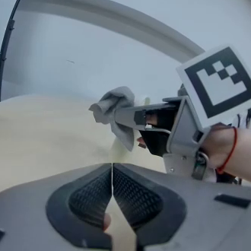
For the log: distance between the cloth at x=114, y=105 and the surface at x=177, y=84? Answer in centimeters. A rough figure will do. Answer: roughly 99 cm
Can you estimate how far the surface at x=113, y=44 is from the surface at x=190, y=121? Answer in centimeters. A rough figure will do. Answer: roughly 92 cm
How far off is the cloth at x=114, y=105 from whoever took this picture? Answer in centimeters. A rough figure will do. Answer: roughly 21 cm
